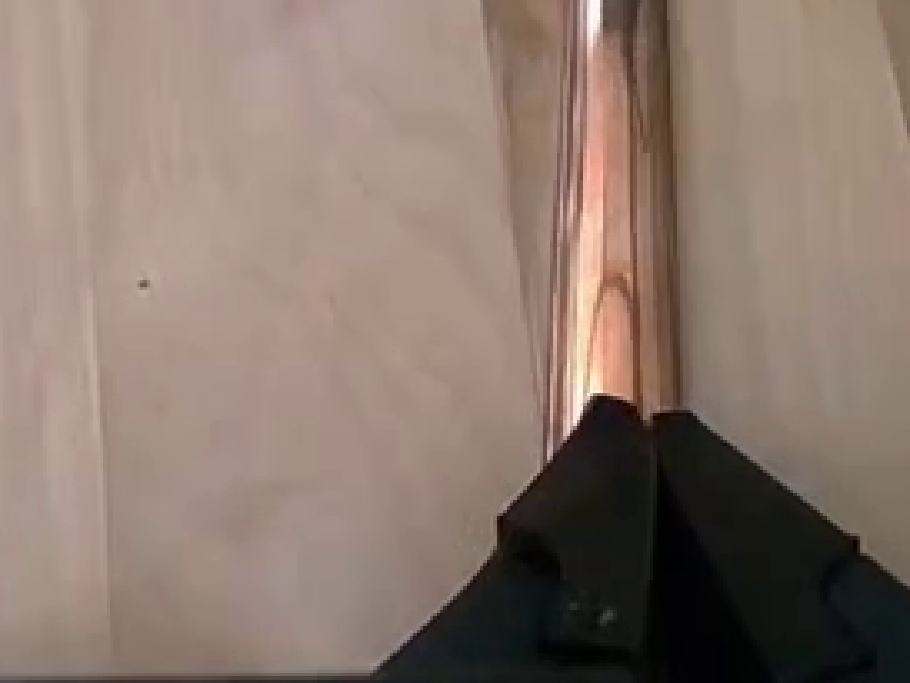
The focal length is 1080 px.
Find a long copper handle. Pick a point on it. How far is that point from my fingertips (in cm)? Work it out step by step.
Where the fingertips would meet: at (666, 473), depth ~ 11.0 cm
Long copper handle: at (611, 284), depth ~ 11.0 cm
Forward = object depth - fingertip depth = 11.0 - 11.0 = 0.0 cm
Right of the fingertips ~ -0.5 cm
Down from the fingertips ~ -1.9 cm
Total distance = sqrt(forward**2 + right**2 + down**2) = sqrt(0.0**2 + (-0.5)**2 + (-1.9)**2) = 2.0 cm
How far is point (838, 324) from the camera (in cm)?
11.0
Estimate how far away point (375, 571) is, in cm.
10.8
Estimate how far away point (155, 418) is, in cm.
10.7
